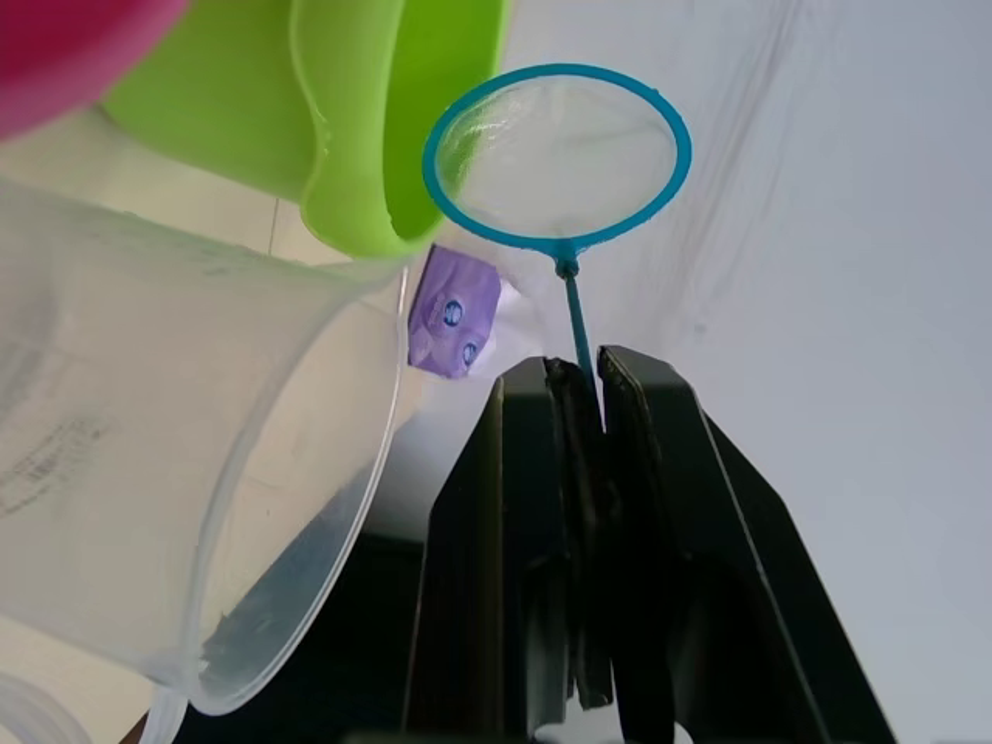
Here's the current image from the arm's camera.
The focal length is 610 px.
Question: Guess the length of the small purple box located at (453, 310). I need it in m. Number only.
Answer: 0.119

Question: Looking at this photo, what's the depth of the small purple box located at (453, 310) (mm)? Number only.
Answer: 605

